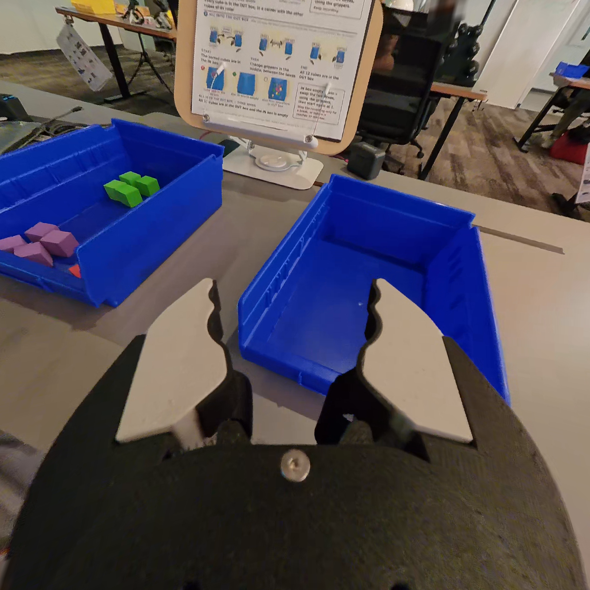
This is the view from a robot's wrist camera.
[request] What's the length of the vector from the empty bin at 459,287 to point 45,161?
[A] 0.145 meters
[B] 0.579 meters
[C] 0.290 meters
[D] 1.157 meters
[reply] B
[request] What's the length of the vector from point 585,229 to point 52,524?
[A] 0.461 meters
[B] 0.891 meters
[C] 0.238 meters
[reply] B
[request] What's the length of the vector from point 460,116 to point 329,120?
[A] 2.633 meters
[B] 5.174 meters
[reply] B
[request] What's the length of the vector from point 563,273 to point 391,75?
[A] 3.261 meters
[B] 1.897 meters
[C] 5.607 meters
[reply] B
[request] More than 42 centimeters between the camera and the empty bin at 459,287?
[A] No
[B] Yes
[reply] A
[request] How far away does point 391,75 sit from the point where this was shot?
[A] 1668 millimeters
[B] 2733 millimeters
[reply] A
